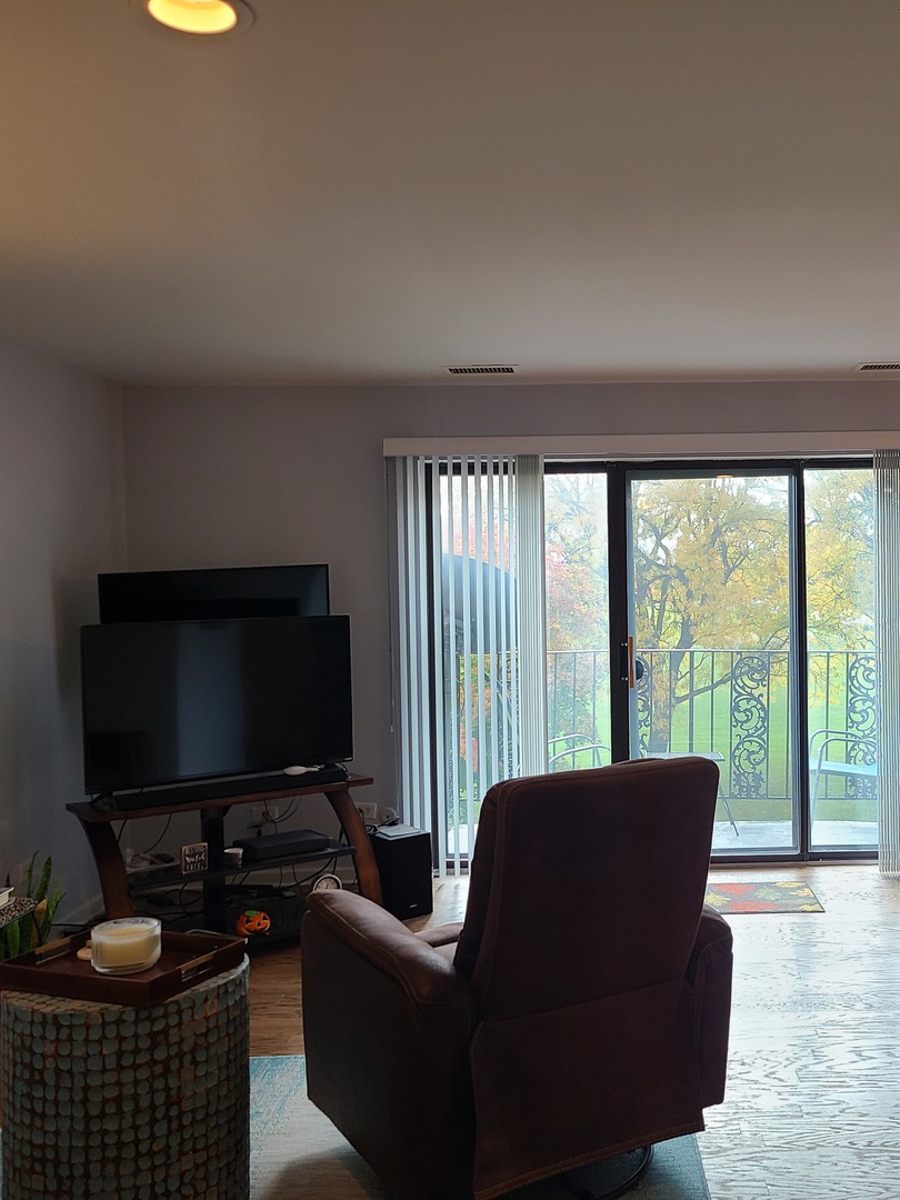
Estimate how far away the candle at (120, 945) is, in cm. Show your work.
Opposite edges: (88, 944), (161, 944)
Physical size ~ 16.0 cm
Apparent size = 161 - 88 = 73 px
Focal length ~ 1200 px
Depth = focal length * physical size / apparent size = 1200 * 16.0 / 73 = 263.0 cm
